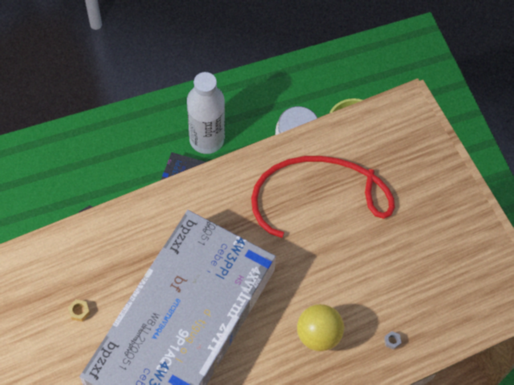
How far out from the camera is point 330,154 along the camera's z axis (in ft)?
3.22

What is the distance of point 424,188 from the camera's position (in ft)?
3.18

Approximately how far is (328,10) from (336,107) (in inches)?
46.04

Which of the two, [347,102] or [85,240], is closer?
[85,240]

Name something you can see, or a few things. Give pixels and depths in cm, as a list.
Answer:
- ball [320,327]: 86.8 cm

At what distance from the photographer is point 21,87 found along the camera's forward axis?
2.47m

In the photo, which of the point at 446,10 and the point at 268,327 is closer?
the point at 268,327

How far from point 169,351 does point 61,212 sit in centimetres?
68.6

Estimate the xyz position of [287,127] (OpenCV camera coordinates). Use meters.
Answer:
(0.042, -0.087, 1.411)

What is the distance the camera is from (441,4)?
260.7 centimetres

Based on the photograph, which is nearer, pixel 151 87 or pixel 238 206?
pixel 238 206

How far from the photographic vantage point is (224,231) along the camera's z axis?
90.5cm

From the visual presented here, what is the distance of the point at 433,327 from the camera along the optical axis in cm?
91.2

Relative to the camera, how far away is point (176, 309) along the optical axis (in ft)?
2.87

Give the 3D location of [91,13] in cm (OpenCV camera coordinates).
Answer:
(-39.4, -42.7, 248.5)

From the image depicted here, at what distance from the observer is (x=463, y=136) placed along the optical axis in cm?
157.5

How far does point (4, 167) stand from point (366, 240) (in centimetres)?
75.5

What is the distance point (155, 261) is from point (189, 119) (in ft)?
2.01
